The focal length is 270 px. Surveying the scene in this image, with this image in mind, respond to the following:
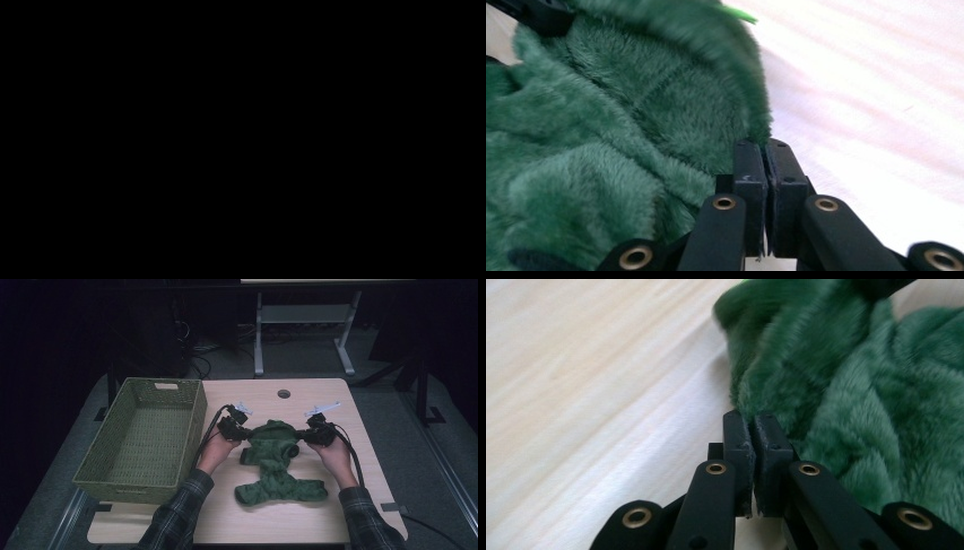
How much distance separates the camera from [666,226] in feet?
0.37

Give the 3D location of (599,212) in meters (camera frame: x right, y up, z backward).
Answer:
(-0.049, -0.030, -0.107)

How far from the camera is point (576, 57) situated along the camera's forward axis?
137mm

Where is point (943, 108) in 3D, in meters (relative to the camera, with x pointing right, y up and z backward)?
(0.126, 0.016, -0.152)

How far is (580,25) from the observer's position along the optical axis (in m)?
0.14

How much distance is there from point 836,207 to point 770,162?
0.03 m

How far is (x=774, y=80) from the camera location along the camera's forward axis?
0.18 metres

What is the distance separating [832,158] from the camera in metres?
0.15

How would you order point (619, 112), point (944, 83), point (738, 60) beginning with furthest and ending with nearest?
point (944, 83) > point (619, 112) > point (738, 60)

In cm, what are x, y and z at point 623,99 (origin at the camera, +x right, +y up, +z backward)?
(-4.8, 1.7, -13.1)

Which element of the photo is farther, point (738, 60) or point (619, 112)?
point (619, 112)

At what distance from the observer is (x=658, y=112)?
0.13m

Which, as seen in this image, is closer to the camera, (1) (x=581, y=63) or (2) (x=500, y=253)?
(2) (x=500, y=253)

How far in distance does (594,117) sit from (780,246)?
101 millimetres

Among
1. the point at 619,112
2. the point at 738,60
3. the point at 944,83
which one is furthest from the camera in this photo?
the point at 944,83

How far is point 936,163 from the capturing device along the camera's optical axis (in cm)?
13.9

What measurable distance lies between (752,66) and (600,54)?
0.08 metres

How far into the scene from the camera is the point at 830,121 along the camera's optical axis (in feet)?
0.52

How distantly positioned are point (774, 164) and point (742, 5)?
0.17m

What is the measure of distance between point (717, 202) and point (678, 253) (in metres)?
0.02

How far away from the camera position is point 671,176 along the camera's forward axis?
0.12 m

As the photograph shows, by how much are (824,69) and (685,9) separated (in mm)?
103

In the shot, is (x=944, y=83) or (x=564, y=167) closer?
(x=564, y=167)
